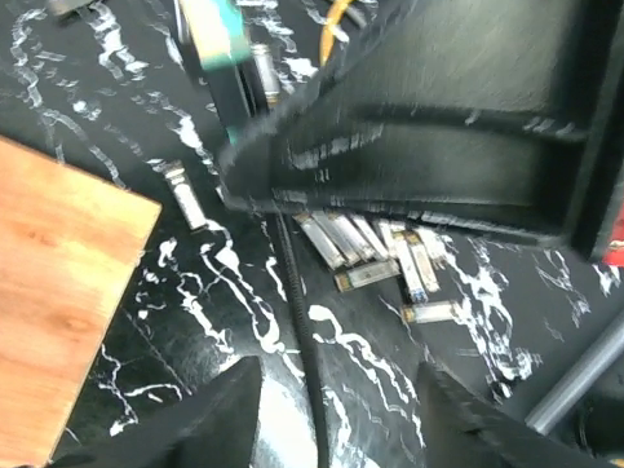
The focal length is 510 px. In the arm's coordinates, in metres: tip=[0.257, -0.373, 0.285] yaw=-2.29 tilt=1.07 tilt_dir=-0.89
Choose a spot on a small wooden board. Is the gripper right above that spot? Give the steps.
Small wooden board: at (38, 242)
Spot straight below the gripper: (237, 388)
Error right in the picture ≈ -0.150 m
Error up in the picture ≈ 0.101 m
Picture right, in the arm's axes = (cos(yaw), sin(yaw)) = (cos(-2.29), sin(-2.29)) = (-0.659, -0.752)
Picture up, in the arm's axes = (-sin(yaw), cos(yaw)) = (0.752, -0.659)
Move = error right * picture right + error up * picture up = -0.150 * (-0.659, -0.752) + 0.101 * (0.752, -0.659) = (0.175, 0.046) m
Goal = tip + move = (0.257, -0.373) + (0.175, 0.046) = (0.432, -0.327) m
Length of the move = sqrt(0.175^2 + 0.046^2) = 0.181 m
Lined up (within 0.02 m)? 0.181 >= 0.02, so no
